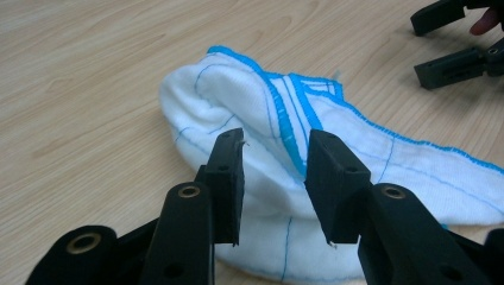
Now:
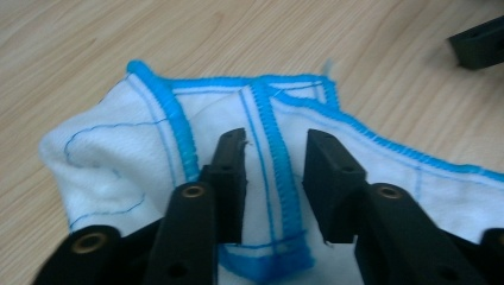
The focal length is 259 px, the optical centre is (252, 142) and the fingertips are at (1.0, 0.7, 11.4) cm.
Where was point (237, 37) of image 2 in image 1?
[273, 48]
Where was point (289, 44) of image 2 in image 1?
[310, 58]
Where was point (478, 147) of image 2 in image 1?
[430, 134]
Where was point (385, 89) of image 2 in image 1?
[373, 94]
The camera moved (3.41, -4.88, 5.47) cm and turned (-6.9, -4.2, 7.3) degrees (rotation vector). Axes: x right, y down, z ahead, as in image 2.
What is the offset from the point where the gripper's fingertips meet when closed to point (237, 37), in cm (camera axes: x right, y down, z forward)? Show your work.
Same point in image 1: (273, 48)
Lens distortion: small
With the camera's turn undone = (273, 48) rotated by (6.9, 4.2, -7.3) degrees = (279, 7)
Disparity in x = 279 − 237 = 42 px
Pixels from centre = 279 − 252 = 27 px
Depth = (focal length × move right − pixels from centre × move ahead) / disparity = (259 × 3.41 − 27 × 5.47) / 42 = (883.19 − 147.69) / 42 = 735.5 / 42 = 17.5 cm
Right of the camera = (x − centre x) × depth / focal length = (237 − 252) × 17.5 / 259 = -1.0 cm
Down from the camera = (y − centre y) × depth / focal length = (37 − 142) × 17.5 / 259 = -7.1 cm
Offset = (right, down, depth) − fingertips = (-1.0, -7.1, 17.5) − (1.0, 0.7, 11.4) = (-2.0, -7.8, 6.1) cm
If I closed now, would that point be between the fingertips? no
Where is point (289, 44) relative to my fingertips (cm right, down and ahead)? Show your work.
Same point in image 1: (310, 58)
Lens distortion: small
With the camera's turn undone = (310, 58) rotated by (6.9, 4.2, -7.3) degrees = (320, 11)
Disparity in y = 11 − 44 = -33 px
Pixels from centre = 11 − 142 = -131 px
Depth = (focal length × move down − pixels from centre × move ahead) / disparity = (259 × (-4.88) − (-131) × 5.47) / (-33) = (-1263.92 − (-716.57)) / (-33) = -547.35 / (-33) = 16.6 cm
Right of the camera = (x − centre x) × depth / focal length = (289 − 252) × 16.6 / 259 = 2.4 cm
Down from the camera = (y − centre y) × depth / focal length = (44 − 142) × 16.6 / 259 = -6.3 cm
Offset = (right, down, depth) − fingertips = (2.4, -6.3, 16.6) − (1.0, 0.7, 11.4) = (1.4, -7.0, 5.2) cm
If I closed now, would that point be between the fingertips? no
